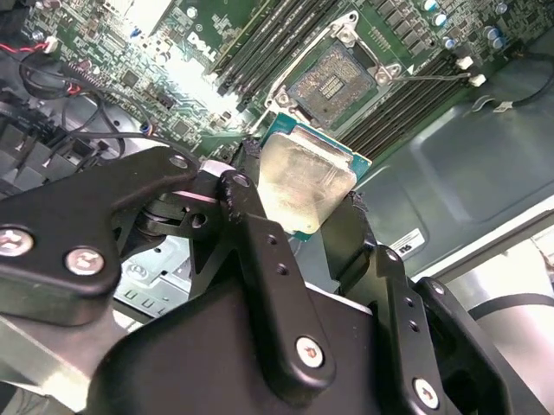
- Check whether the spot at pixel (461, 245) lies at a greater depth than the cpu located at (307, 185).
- Yes
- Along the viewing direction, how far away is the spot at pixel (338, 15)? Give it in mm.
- Around 262 millimetres
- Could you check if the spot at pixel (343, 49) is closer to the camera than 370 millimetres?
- Yes
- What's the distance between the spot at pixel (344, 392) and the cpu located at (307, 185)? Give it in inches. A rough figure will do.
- Around 4 inches
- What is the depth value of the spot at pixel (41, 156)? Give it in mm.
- Around 254 millimetres
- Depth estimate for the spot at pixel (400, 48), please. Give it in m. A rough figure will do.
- Around 0.28 metres
